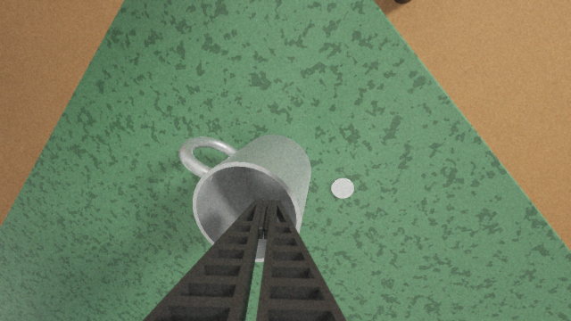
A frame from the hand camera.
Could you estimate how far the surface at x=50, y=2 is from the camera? Approx. 100.8 cm
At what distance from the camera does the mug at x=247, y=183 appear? Approx. 24.4 cm
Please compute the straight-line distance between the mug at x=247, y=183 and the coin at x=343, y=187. Approx. 10.2 cm
